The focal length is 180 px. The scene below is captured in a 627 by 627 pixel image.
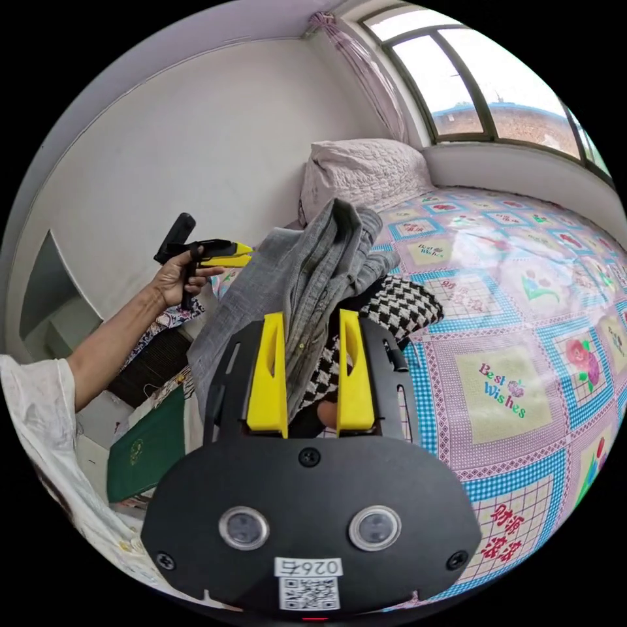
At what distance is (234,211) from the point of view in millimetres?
1140

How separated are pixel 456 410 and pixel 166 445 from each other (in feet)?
3.717

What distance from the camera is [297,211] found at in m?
1.274

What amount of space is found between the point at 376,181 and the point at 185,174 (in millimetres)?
1270

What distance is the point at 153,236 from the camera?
3.257 feet

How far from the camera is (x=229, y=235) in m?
1.215

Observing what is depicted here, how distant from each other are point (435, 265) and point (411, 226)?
326 millimetres

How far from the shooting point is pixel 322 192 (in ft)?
3.142

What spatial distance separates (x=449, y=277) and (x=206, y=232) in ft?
4.741

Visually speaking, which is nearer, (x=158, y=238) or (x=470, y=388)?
(x=470, y=388)

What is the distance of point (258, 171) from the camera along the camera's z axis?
1.035 meters

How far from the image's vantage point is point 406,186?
949 millimetres

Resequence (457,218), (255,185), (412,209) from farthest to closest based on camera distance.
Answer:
(255,185) > (412,209) > (457,218)

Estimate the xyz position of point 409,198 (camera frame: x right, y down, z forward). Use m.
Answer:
(0.619, -0.750, 0.925)

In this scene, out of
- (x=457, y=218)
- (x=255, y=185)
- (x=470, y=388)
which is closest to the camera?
(x=470, y=388)

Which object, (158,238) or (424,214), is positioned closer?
(424,214)

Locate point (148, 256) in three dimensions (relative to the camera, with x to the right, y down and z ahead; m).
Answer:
(-1.240, -0.474, 1.046)

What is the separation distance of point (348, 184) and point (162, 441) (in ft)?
5.693

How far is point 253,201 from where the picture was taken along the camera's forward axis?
3.755 feet

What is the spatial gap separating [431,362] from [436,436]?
0.120 meters

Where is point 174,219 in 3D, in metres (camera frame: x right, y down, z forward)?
(-0.949, -0.692, 0.976)

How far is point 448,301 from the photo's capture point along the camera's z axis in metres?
0.330

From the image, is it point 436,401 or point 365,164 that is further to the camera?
point 365,164
